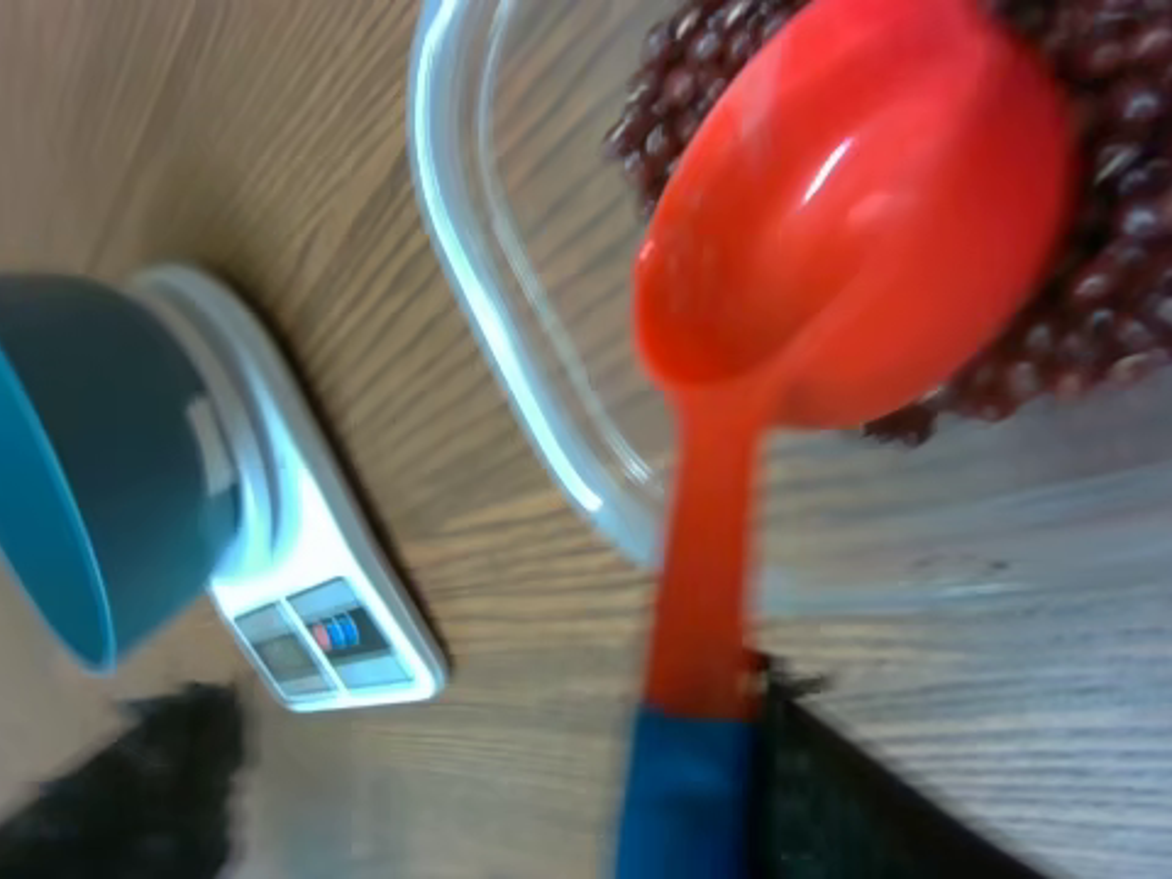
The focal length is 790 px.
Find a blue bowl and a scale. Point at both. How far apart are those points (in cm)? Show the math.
Blue bowl: at (59, 379), depth ~ 25.4 cm
Scale: at (316, 606), depth ~ 34.5 cm
Offset across the image ~ 11.1 cm
Depth offset = 34.5 - 25.4 = 9.1 cm
Straight-line distance = sqrt(offset across the image**2 + depth offset**2) = sqrt(11.1**2 + 9.1**2) = 14.4 cm
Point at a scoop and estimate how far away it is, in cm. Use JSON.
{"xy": [863, 208], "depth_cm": 10.5}
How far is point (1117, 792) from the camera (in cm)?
16.6
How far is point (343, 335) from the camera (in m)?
0.298
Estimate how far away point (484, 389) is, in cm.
25.6
